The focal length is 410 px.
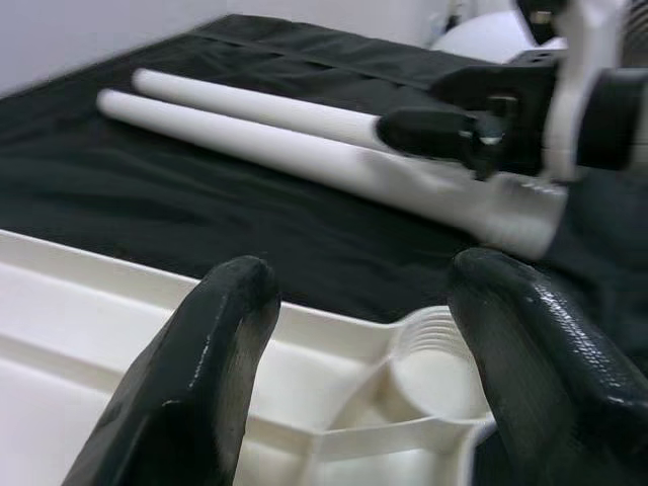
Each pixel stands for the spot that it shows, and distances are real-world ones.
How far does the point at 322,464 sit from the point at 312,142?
220 mm

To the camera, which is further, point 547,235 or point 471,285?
point 547,235

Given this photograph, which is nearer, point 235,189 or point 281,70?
point 235,189

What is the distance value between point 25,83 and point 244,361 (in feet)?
1.541

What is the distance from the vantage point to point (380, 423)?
19.8cm

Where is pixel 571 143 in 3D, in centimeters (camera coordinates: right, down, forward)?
(12.0, -4.8, 20.5)

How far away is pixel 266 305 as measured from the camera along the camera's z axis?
0.089 m

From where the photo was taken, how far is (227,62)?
1.624ft

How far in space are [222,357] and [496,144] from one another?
20.4 centimetres

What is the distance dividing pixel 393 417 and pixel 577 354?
15.4 centimetres

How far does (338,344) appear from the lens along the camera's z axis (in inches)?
8.54

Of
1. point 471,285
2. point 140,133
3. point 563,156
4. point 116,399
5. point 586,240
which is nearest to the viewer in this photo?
point 116,399

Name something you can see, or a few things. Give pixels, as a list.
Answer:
- empty socket [434,353]

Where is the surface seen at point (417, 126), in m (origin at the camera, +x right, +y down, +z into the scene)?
(0.051, -0.066, 0.239)

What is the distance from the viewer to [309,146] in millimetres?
318

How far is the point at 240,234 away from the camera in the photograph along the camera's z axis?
0.286 metres

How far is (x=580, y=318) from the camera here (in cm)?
6.6

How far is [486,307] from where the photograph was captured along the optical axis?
0.267ft
